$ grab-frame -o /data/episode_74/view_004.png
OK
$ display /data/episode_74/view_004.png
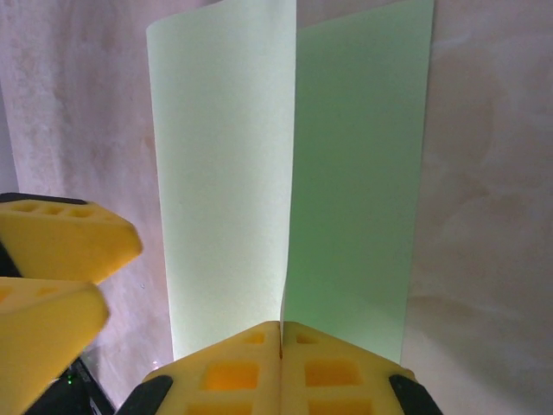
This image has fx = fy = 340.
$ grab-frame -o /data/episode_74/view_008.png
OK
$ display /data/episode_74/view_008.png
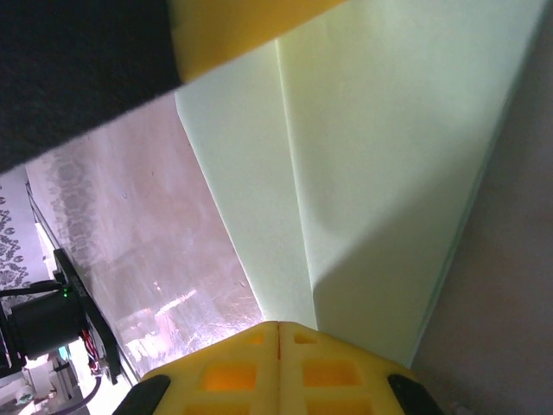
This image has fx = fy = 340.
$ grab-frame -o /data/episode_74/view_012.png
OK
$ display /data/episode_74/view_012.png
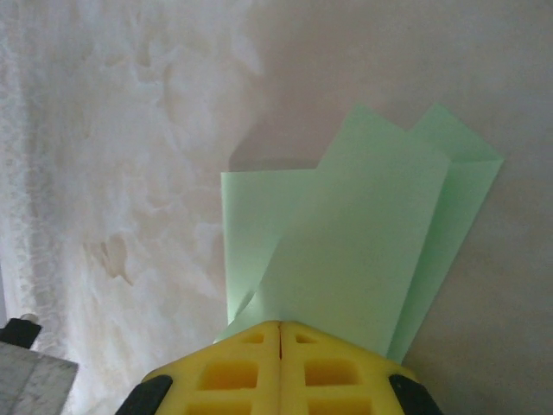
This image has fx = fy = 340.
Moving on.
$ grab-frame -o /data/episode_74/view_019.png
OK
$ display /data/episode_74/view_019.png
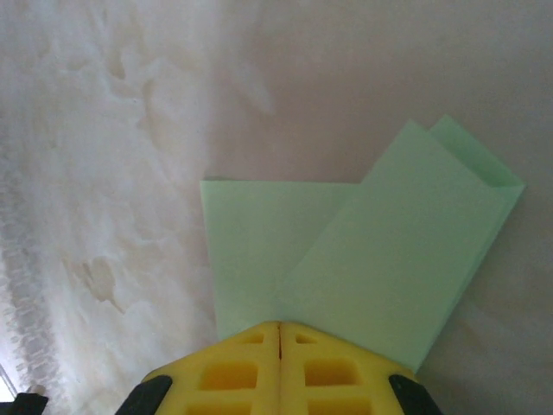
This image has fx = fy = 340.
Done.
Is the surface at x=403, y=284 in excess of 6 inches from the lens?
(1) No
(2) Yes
1
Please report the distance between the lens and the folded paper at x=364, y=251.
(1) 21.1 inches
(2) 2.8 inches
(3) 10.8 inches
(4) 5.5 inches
2
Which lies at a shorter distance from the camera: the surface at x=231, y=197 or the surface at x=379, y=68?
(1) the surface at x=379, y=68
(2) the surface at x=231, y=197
1
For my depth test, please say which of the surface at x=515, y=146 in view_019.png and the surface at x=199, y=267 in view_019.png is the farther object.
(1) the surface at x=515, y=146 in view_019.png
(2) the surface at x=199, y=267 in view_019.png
2
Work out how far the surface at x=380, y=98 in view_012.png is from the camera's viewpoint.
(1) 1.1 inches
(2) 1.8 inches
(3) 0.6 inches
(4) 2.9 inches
4
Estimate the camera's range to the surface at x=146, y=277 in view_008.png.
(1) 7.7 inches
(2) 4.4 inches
1
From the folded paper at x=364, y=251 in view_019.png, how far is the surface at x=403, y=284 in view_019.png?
0.4 inches
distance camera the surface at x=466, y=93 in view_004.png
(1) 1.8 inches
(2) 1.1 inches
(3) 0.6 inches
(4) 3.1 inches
4
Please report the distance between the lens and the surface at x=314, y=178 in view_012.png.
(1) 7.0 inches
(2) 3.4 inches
2
